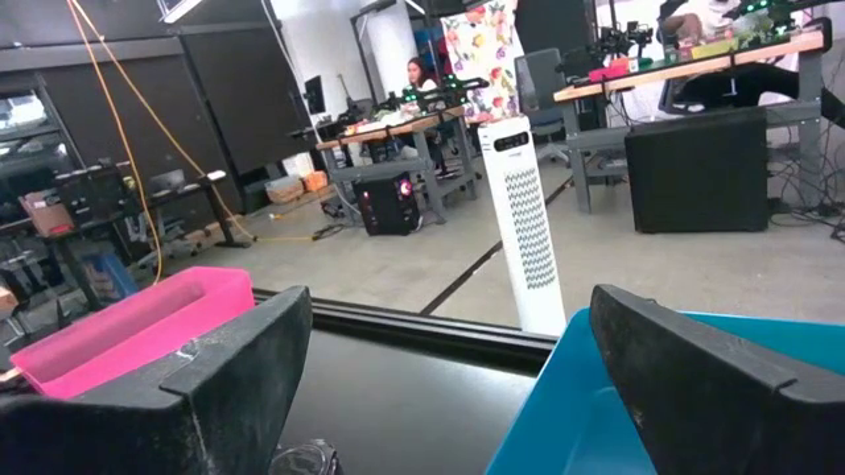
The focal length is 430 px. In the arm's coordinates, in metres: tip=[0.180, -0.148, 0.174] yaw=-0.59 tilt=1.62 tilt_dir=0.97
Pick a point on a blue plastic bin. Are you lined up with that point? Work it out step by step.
Blue plastic bin: at (573, 437)
Going straight down, the gripper lands: below the picture
Gap right in the picture ≈ 0.050 m
Gap up in the picture ≈ 0.131 m
Picture right, in the arm's axes = (cos(yaw), sin(yaw)) = (cos(-0.59), sin(-0.59)) = (0.831, -0.556)
Picture up, in the arm's axes = (-sin(yaw), cos(yaw)) = (0.556, 0.831)
Move = gap right * picture right + gap up * picture up = 0.050 * (0.831, -0.556) + 0.131 * (0.556, 0.831) = (0.114, 0.081) m
Target = tip + move = (0.180, -0.148) + (0.114, 0.081) = (0.294, -0.067) m
Distance to move = sqrt(0.114^2 + 0.081^2) = 0.140 m
Lined up (within 0.02 m)? 0.140 >= 0.02, so no
